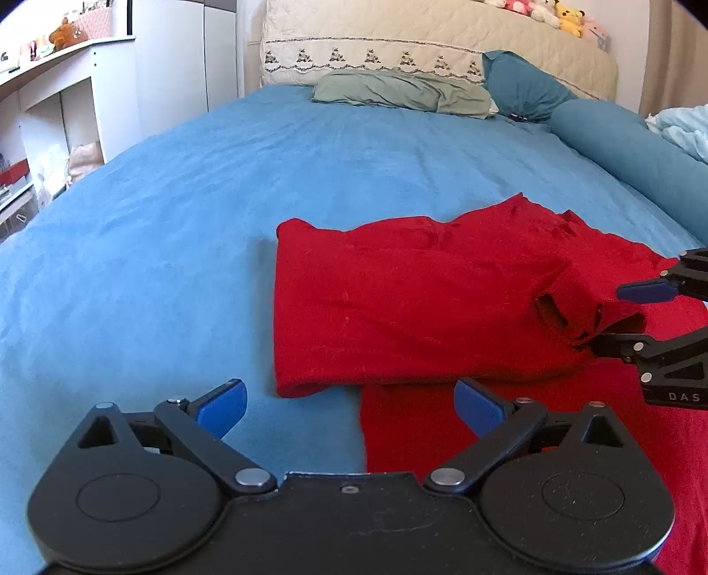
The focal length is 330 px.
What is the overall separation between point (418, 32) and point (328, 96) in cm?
63.4

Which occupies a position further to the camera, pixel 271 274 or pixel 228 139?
pixel 228 139

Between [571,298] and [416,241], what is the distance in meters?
0.13

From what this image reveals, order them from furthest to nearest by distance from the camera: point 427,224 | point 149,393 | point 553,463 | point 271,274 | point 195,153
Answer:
point 195,153, point 427,224, point 271,274, point 149,393, point 553,463

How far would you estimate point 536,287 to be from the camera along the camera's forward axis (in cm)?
21.6

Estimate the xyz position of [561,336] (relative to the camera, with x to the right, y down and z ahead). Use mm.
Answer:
(136, 16, 186)

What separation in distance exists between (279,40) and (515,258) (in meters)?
1.49

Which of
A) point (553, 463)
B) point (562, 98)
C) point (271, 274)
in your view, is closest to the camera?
point (553, 463)

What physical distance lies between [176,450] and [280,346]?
9.1 cm

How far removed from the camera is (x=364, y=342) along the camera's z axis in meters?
0.17

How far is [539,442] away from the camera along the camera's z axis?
8.4 cm

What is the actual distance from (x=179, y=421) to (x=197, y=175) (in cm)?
39.0

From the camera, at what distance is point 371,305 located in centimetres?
19.3

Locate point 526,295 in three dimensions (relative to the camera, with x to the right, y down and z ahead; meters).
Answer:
(0.124, -0.012, 0.214)

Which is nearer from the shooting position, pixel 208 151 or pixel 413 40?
pixel 208 151

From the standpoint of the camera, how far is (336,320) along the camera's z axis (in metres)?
0.18

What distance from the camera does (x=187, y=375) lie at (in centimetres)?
15.7

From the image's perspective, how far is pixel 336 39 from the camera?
1.06 meters

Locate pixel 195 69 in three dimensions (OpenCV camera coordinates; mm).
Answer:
(-581, -894, 872)

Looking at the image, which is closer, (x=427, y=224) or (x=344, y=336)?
(x=344, y=336)

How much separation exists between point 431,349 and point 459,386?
0.05 metres

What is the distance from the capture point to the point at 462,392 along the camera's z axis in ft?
0.41

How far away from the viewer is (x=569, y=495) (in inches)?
1.92
